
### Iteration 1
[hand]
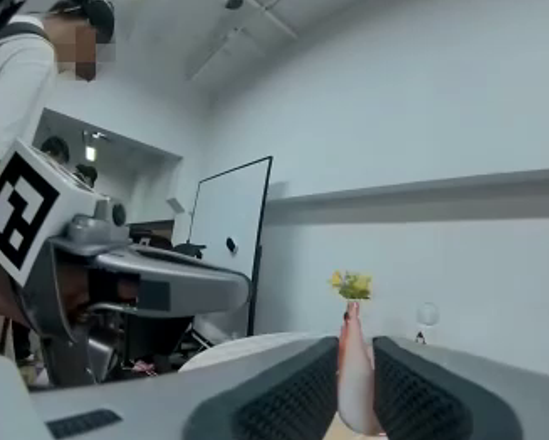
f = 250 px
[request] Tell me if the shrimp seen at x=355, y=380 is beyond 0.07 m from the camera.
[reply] Yep.
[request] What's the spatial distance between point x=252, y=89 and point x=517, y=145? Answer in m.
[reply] 2.40 m.
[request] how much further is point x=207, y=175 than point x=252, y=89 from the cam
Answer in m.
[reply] 0.42 m.
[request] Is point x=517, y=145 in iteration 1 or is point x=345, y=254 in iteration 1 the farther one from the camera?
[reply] Point x=345, y=254 in iteration 1.
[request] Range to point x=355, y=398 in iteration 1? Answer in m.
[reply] 0.09 m.

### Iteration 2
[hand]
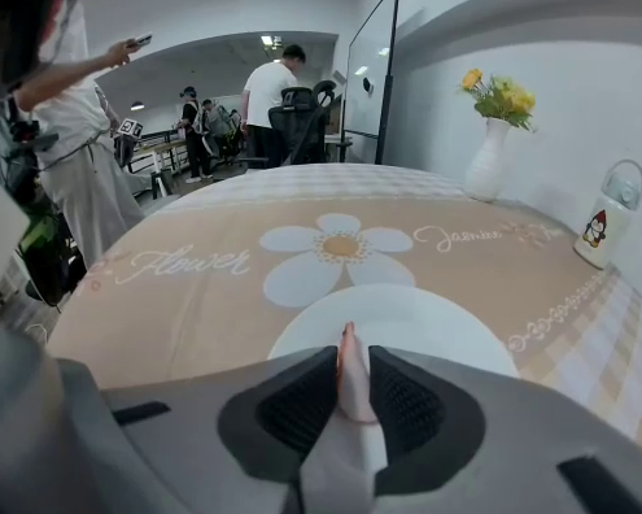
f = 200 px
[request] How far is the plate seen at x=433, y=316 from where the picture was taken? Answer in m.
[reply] 0.13 m.
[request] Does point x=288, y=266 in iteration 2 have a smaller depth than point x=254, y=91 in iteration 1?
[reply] Yep.
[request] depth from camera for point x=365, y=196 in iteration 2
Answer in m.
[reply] 0.36 m.
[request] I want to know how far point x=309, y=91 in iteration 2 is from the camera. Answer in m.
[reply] 1.13 m.
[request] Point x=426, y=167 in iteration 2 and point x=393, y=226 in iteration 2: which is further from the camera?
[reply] Point x=426, y=167 in iteration 2.
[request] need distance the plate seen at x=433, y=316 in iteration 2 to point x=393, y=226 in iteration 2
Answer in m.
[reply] 0.16 m.
